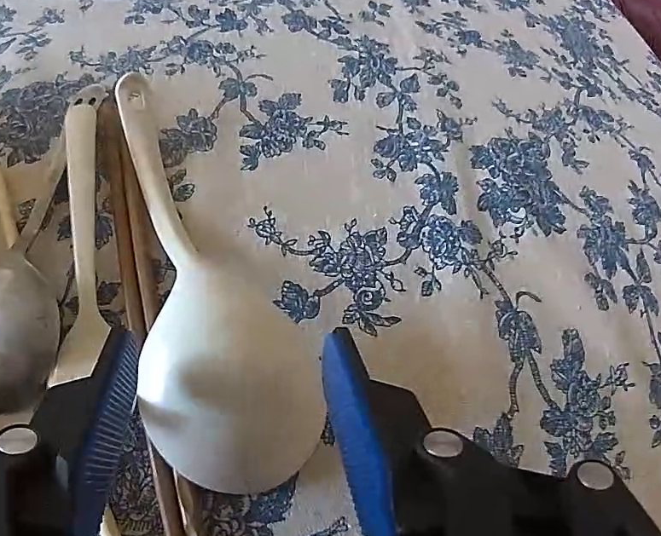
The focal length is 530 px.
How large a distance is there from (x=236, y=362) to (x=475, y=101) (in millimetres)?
201

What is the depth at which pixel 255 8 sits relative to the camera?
28.2cm

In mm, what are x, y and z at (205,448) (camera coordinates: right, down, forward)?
(-30, 46, 124)

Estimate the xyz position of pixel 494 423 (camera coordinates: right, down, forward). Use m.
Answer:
(0.054, 0.050, 0.160)

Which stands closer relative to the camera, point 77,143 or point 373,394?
point 373,394

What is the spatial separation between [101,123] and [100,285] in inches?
3.33

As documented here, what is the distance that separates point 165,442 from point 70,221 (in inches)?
3.83

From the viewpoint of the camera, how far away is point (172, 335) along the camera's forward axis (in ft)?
0.423

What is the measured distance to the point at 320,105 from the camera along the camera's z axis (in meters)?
0.238

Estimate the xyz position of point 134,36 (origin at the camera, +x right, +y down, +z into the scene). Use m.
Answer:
(-0.105, -0.127, 0.254)

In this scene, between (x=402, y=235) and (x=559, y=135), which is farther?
(x=559, y=135)

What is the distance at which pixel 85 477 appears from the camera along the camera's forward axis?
2.81 inches

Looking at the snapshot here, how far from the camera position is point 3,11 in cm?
25.2

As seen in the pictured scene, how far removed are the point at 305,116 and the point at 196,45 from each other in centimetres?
7.9

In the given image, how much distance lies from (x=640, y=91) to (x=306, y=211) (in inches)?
11.05

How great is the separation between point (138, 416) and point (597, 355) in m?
0.162

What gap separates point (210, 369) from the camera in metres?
0.124

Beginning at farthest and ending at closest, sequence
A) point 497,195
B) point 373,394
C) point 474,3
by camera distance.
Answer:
1. point 474,3
2. point 497,195
3. point 373,394

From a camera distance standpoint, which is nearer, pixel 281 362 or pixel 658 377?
pixel 281 362

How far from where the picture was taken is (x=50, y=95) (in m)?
0.217

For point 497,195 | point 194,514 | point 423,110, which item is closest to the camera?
point 194,514

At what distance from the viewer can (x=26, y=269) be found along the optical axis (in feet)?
0.488

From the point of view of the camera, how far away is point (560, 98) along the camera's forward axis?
0.926 feet
